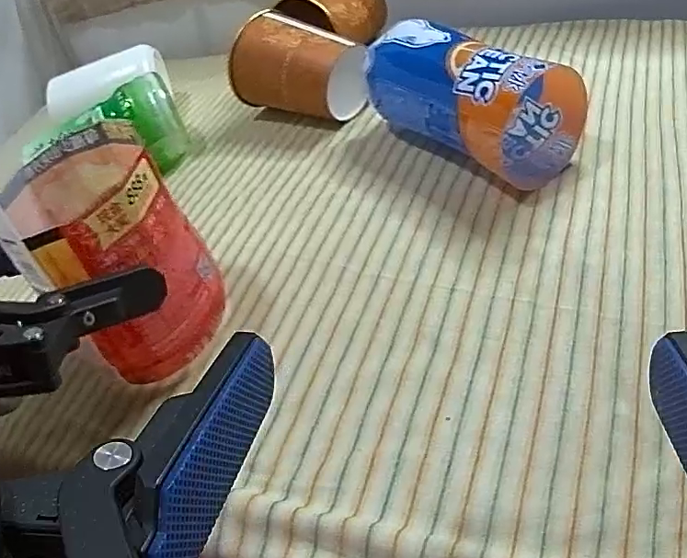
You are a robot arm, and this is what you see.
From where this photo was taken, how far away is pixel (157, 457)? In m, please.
0.084 metres

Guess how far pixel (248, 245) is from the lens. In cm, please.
30.9 centimetres

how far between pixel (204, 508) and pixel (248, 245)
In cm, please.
23.0 centimetres

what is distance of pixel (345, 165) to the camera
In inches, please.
13.2 inches

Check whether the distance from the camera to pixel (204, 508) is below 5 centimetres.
nope

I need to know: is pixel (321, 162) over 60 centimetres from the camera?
nope

